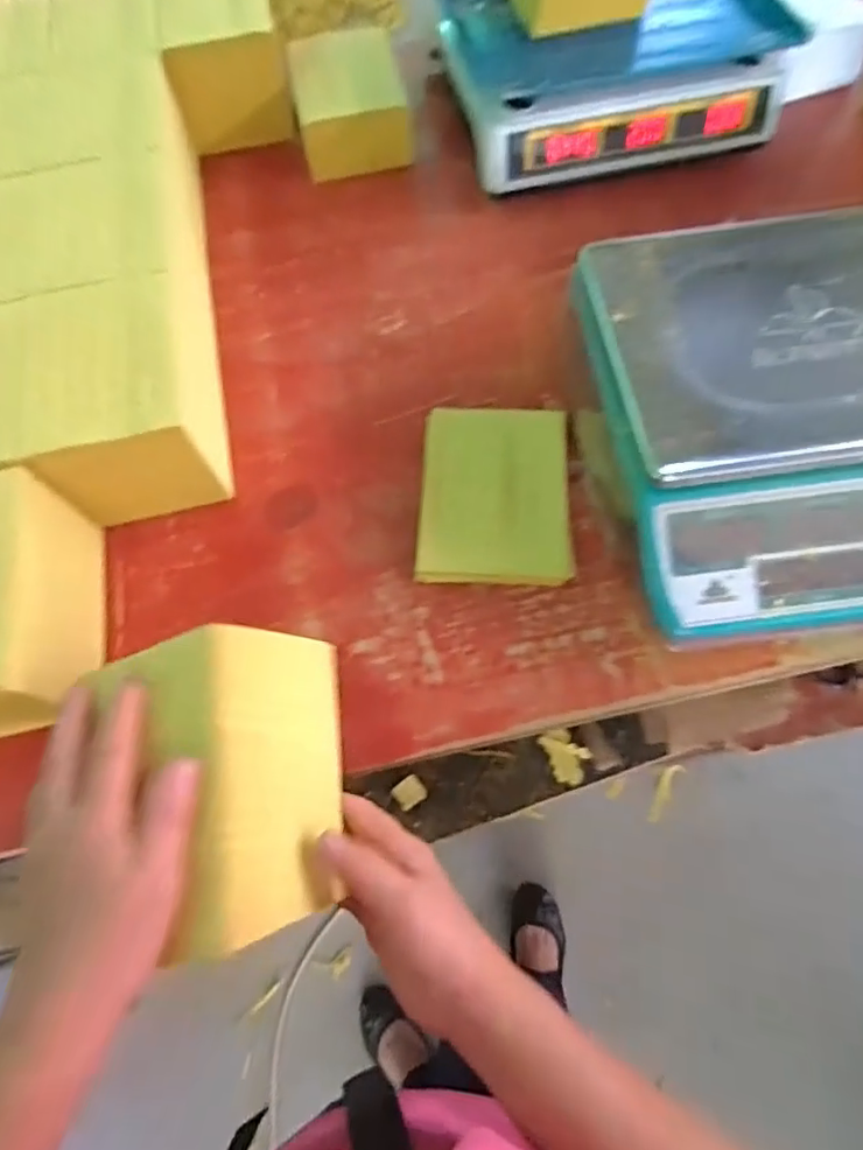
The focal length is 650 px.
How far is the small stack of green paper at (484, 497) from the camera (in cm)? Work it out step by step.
Endpoints: (494, 409), (494, 584)
Physical span ~ 14.7 cm
Span in pixels = 584 - 409 = 175 px
Distance = focal length * physical span / span in pixels = 650 * 14.7 / 175 = 54.6 cm
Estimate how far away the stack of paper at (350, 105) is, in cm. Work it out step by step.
Endpoints: (336, 31), (365, 175)
Physical span ~ 16.4 cm
Span in pixels = sqrt((365 - 336)**2 + (175 - 31)**2) = 147 px
Distance = focal length * physical span / span in pixels = 650 * 16.4 / 147 = 72.5 cm
